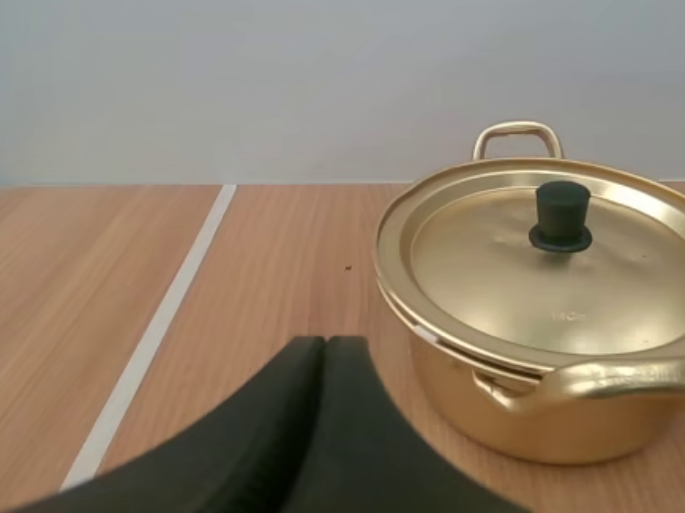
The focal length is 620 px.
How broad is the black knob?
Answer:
2cm.
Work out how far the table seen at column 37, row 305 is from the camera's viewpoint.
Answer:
37cm.
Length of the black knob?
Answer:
3cm.
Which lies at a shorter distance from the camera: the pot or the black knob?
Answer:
The pot.
